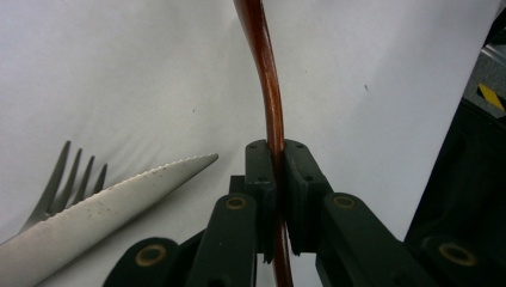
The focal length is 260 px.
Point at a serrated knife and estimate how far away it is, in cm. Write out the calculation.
Location: (37, 252)
Edge pixels: (93, 195), (114, 229)
Size in the image = √((114 − 93)² + (229 − 195)²) = 40 px
Real size ≈ 1.6 cm
Depth = focal length × real size / size in the image = 260 × 1.6 / 40 = 10.4 cm
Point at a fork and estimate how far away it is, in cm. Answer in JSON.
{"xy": [49, 206], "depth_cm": 11.2}
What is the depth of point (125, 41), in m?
0.132
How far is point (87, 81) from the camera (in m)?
0.126
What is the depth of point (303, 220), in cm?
7.5
